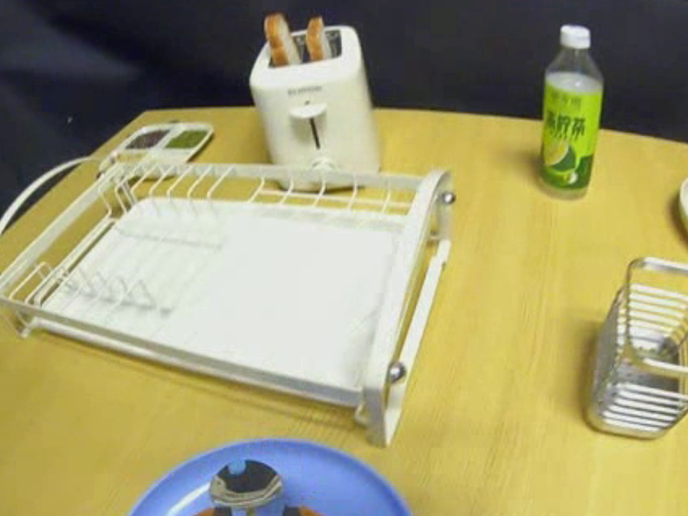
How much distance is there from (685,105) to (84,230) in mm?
903

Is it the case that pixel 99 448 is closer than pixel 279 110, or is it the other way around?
pixel 99 448

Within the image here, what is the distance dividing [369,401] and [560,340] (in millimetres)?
196

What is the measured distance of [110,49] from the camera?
0.838 meters

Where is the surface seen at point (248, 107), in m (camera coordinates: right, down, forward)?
(-0.148, -0.284, 0.825)

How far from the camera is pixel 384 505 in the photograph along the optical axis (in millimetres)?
293

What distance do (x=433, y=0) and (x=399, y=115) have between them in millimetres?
209

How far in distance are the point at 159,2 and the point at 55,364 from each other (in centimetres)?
68.8

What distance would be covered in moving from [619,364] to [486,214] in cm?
28.1

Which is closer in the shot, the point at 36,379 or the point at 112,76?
the point at 36,379

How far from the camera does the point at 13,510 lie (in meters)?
0.317

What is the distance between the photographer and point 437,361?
0.411 m

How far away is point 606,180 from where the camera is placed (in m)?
0.573

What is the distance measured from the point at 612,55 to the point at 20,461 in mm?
923

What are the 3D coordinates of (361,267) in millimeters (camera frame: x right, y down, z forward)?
(17, 10, 491)

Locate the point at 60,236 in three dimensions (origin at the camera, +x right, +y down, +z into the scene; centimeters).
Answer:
(-35.1, -3.6, 59.6)

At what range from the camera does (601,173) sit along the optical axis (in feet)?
1.918

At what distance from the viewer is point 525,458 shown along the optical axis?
0.331 m

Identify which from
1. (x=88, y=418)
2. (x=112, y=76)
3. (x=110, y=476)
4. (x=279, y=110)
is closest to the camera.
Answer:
(x=110, y=476)

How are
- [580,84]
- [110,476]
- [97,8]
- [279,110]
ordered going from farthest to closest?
[97,8]
[279,110]
[580,84]
[110,476]

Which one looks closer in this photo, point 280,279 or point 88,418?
point 88,418

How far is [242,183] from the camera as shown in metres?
0.637

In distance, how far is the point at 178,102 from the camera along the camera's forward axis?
2.970 ft
